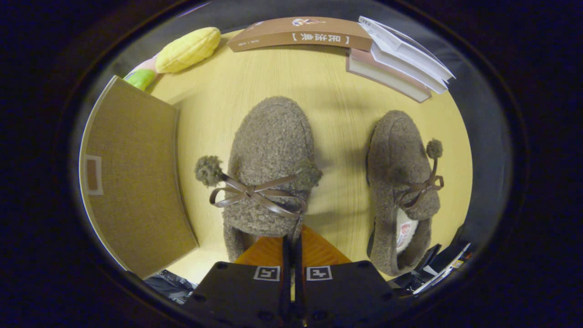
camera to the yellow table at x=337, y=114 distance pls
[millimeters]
180 mm
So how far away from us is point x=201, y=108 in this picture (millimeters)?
182 mm
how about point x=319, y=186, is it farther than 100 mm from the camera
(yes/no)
yes
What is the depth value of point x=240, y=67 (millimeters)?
186 mm
